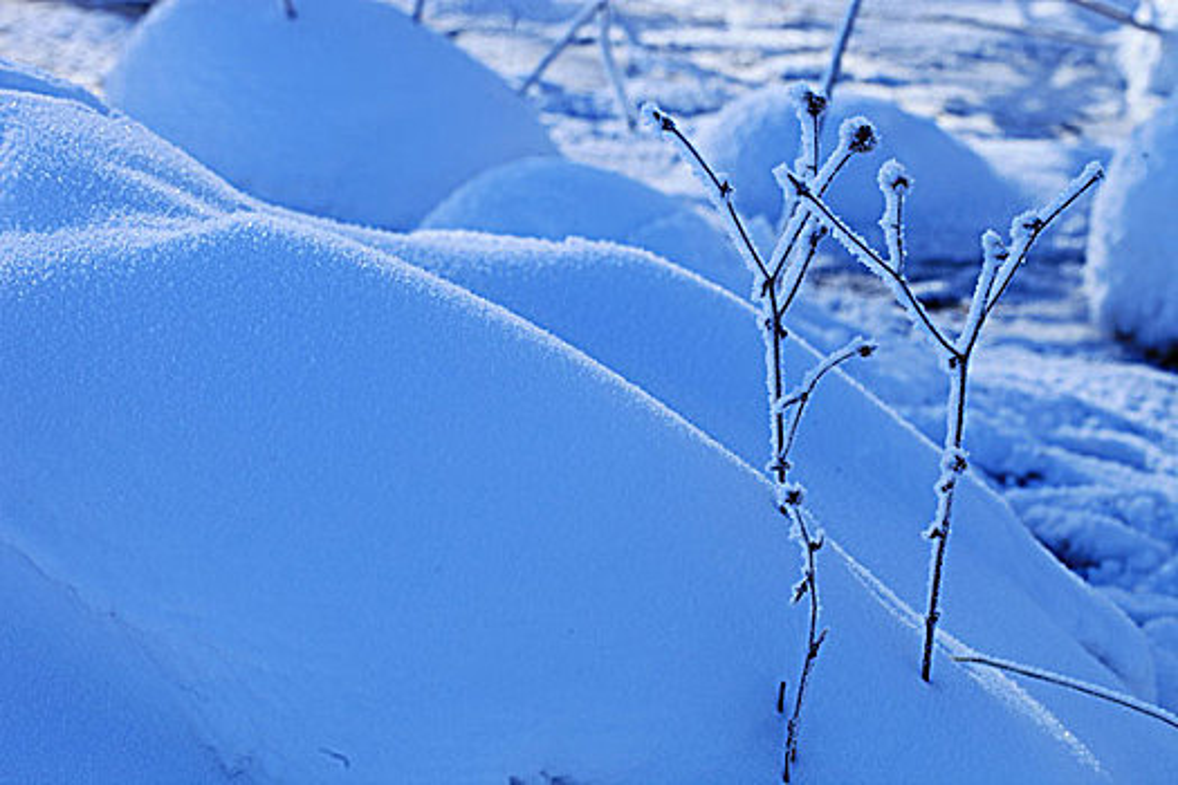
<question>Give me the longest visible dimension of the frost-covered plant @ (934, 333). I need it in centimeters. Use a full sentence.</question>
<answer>The longest measurement of the frost-covered plant @ (934, 333) is around 28.5 centimeters.</answer>
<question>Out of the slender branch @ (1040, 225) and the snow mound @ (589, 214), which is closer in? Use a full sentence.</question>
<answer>Between the slender branch @ (1040, 225) and the snow mound @ (589, 214), the one that comes first in depth is the slender branch.</answer>
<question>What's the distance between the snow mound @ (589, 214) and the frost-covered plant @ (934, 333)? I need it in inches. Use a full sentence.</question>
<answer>The 3D distance between the snow mound @ (589, 214) and the frost-covered plant @ (934, 333) comes to 40.3 inches.</answer>
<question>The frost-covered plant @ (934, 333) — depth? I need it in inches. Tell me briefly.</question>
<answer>The frost-covered plant @ (934, 333) is at a depth of 42.8 inches.</answer>
